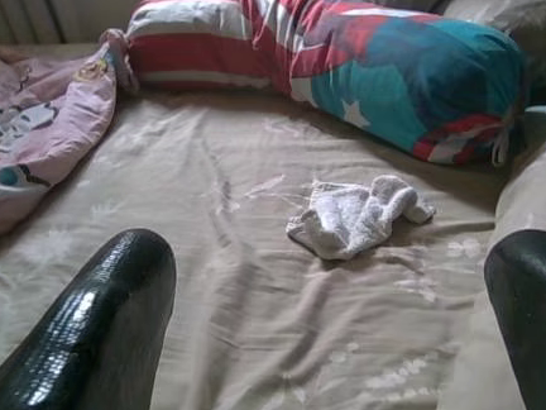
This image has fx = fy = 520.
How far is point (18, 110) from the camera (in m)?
1.02
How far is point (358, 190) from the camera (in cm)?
74.3
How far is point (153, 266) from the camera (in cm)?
9.3
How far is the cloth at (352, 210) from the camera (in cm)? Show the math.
Actual size ≈ 17.3 cm
Opposite edges: (294, 239), (407, 184)
Apparent size = √((407 − 294)² + (239 − 184)²) = 126 px
Distance from the camera = focal length × actual size ÷ apparent size = 520 × 17.3 ÷ 126 = 71.4 cm
